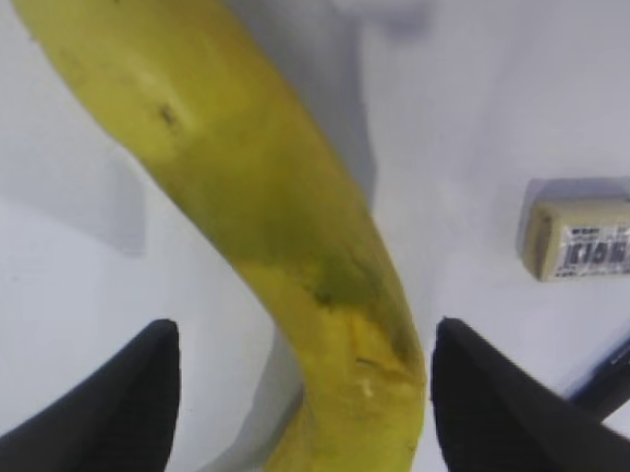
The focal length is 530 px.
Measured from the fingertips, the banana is 7.2 centimetres away.
